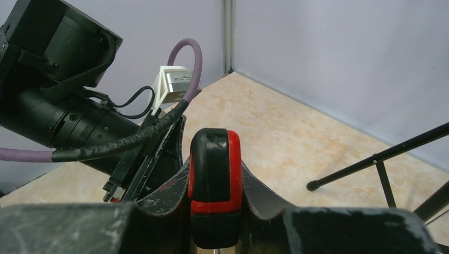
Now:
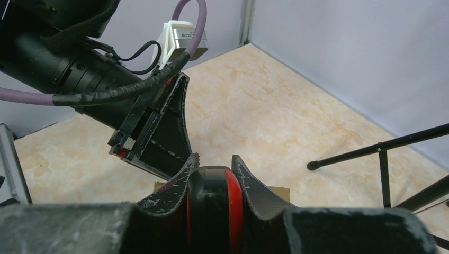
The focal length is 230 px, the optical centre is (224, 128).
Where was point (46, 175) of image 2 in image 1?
hidden
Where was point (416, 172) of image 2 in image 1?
[419, 179]
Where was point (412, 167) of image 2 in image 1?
[413, 174]
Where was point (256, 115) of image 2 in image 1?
[248, 140]
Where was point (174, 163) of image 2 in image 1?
hidden
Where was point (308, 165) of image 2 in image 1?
[307, 186]
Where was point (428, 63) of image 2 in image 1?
[406, 70]
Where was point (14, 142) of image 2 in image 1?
[1, 199]
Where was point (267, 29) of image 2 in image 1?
[249, 57]
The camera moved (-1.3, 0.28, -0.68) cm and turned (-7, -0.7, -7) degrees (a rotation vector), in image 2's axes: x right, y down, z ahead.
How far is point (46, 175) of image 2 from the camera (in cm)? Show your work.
In image 1: hidden, so can't triangulate
Depth ≈ 43.8 cm
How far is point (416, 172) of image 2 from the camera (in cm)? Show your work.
In image 1: (419, 179)
Lens distortion: small
Without the rotation = (419, 179) rotated by (7, 0.7, 7) degrees = (413, 174)
Shift in x = 413 − 416 = -3 px, too small to triangulate
Depth ≈ 49.4 cm
